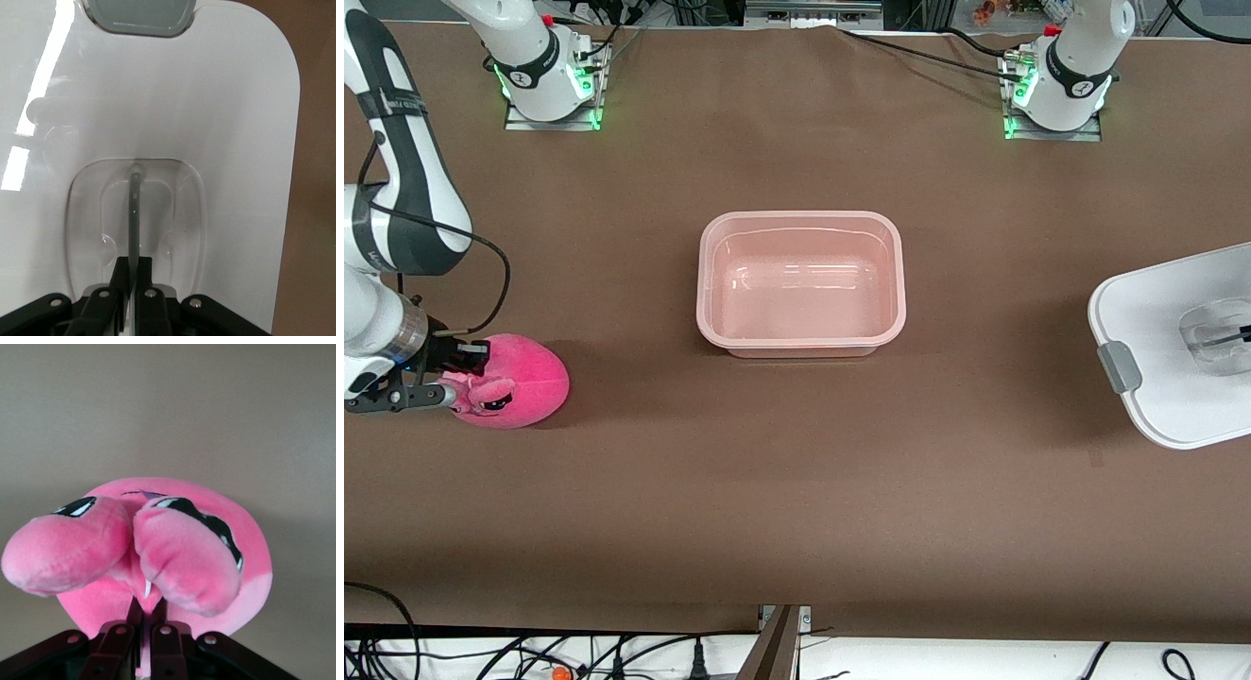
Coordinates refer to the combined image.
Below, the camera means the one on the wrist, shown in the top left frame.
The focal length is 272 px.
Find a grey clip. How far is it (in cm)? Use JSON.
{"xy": [141, 15], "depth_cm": 17.7}
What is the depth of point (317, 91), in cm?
50.3
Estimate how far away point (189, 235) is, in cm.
21.3
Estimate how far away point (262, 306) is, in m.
0.227
